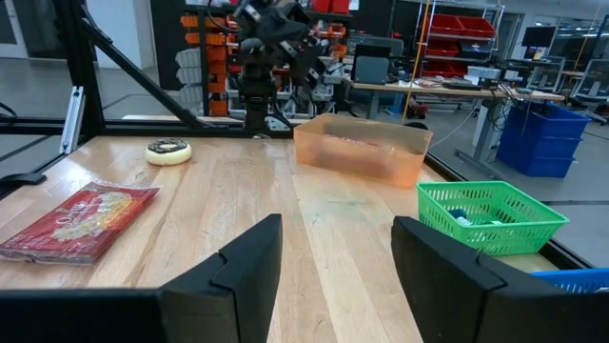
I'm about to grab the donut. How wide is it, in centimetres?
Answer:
8.2 cm
